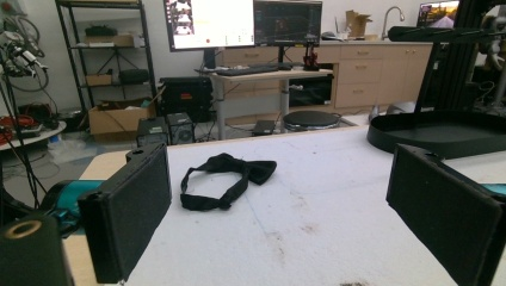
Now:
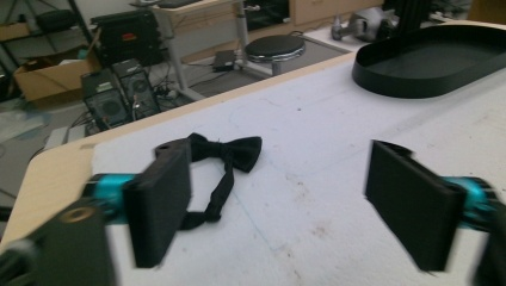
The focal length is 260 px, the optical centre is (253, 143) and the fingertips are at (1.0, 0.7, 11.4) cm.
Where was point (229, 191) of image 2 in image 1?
[241, 193]
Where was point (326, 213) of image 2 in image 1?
[316, 219]
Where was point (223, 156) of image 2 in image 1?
[243, 170]
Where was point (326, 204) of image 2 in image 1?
[318, 213]
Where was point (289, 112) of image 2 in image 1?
[305, 153]
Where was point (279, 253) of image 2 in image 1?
[271, 236]
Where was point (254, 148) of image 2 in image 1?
[269, 168]
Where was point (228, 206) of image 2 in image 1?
[238, 202]
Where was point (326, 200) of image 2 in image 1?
[319, 211]
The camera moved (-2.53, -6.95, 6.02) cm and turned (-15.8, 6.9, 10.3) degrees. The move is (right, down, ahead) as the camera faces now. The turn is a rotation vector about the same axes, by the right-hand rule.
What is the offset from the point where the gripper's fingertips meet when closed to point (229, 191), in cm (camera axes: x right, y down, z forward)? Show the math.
In image 1: (241, 193)
Lens distortion: small
Without the rotation = (241, 193) rotated by (15.8, -6.9, -10.3) degrees = (212, 125)
Shift in y = 125 − 191 = -66 px
Pixels from centre = 125 − 143 = -18 px
Depth = (focal length × move down − pixels from centre × move ahead) ÷ shift = (260 × (-6.95) − (-18) × 6.02) ÷ (-66) = (-1807 − (-108.36)) ÷ (-66) = -1698.64 ÷ (-66) = 25.7 cm
Right of the camera ≈ -2.3 cm
Down from the camera ≈ 4.9 cm
From the fingertips = (right, down, depth) − fingertips = (-2.3, 4.9, 25.7) − (1.0, 0.7, 11.4) = (-3.3, 4.2, 14.3) cm
Between the fingers? no
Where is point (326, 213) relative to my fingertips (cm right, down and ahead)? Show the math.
In image 1: (316, 219)
Lens distortion: small
Without the rotation = (316, 219) rotated by (15.8, -6.9, -10.3) degrees = (288, 136)
Shift in y = 136 − 213 = -77 px
Pixels from centre = 136 − 143 = -7 px
Depth = (focal length × move down − pixels from centre × move ahead) ÷ shift = (260 × (-6.95) − (-7) × 6.02) ÷ (-77) = (-1807 − (-42.14)) ÷ (-77) = -1764.86 ÷ (-77) = 22.9 cm
Right of the camera = (x − centre x) × depth ÷ focal length = (326 − 253) × 22.9 ÷ 260 = 6.4 cm
Down from the camera = (y − centre y) × depth ÷ focal length = (213 − 143) × 22.9 ÷ 260 = 6.2 cm
From the fingertips = (right, down, depth) − fingertips = (6.4, 6.2, 22.9) − (1.0, 0.7, 11.4) = (5.4, 5.5, 11.5) cm
Between the fingers? no
